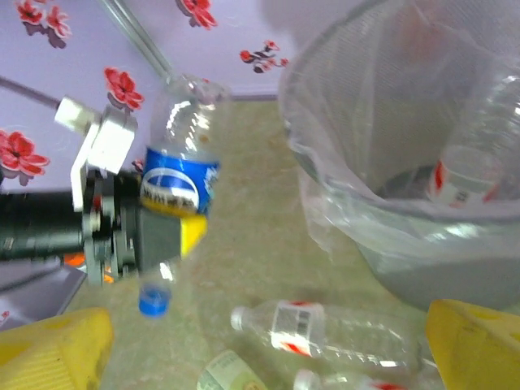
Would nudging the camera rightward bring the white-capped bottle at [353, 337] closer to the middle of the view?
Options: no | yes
yes
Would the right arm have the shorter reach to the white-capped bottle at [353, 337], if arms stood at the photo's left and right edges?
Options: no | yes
yes
